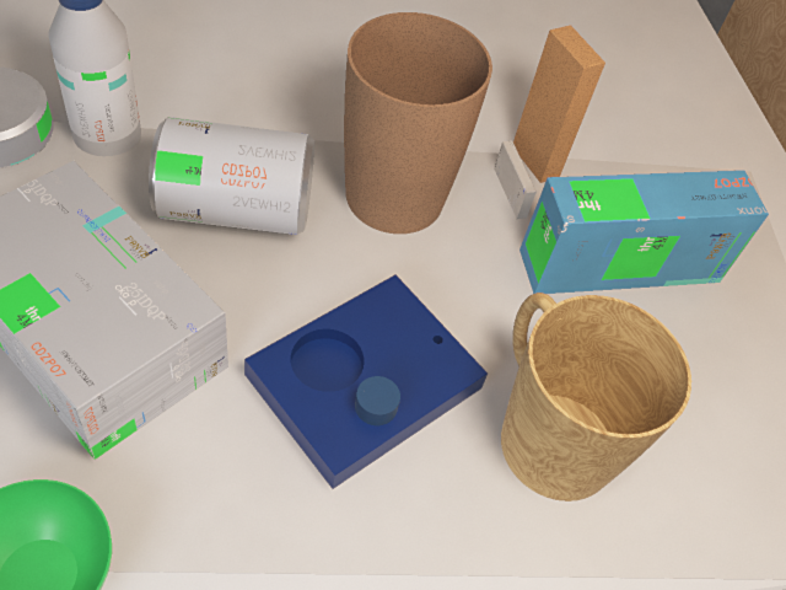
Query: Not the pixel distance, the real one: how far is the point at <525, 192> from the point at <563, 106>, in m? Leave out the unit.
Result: 0.071
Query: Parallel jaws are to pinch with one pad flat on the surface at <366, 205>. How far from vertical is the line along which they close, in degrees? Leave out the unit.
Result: 84
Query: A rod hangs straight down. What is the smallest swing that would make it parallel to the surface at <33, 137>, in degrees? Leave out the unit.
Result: 0
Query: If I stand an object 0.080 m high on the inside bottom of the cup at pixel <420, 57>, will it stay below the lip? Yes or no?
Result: yes
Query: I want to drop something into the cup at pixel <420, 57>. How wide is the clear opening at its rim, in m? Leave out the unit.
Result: 0.094
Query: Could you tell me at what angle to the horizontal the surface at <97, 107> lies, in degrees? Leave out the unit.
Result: 90
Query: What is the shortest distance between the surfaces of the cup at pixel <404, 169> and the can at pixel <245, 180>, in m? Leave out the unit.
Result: 0.022
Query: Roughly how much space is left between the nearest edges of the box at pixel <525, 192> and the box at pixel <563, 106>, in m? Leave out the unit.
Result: 0.020
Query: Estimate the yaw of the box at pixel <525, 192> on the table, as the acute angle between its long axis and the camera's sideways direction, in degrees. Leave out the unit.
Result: 75
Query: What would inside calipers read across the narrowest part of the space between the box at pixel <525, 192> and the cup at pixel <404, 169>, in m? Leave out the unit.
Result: 0.048
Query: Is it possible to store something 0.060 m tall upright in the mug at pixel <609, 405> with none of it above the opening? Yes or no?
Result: yes
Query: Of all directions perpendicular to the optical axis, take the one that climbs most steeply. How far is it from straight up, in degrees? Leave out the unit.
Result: 53
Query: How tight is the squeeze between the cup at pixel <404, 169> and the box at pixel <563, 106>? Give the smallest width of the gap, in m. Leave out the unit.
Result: 0.073
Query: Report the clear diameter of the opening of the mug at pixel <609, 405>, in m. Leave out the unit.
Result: 0.091
